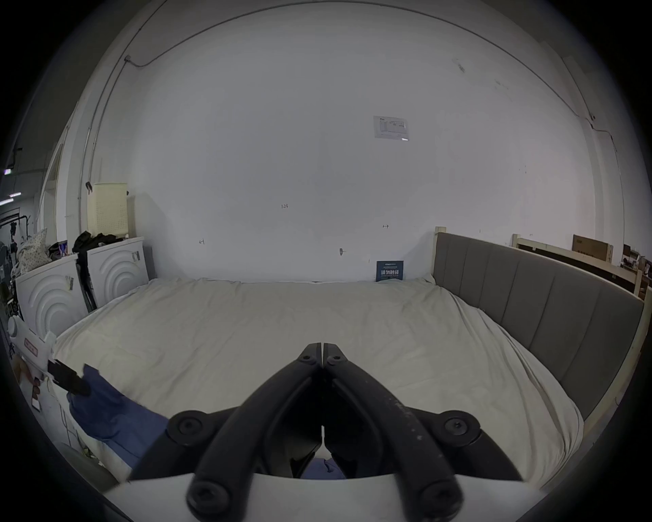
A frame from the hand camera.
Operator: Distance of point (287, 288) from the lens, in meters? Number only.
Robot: 1.044
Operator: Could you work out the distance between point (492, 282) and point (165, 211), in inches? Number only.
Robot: 80.1
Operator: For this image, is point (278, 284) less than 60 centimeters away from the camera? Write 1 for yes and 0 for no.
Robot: 0
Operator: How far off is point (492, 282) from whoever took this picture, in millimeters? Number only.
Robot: 543
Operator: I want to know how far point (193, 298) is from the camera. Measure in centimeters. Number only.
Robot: 84.7
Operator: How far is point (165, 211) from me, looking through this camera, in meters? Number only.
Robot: 1.143
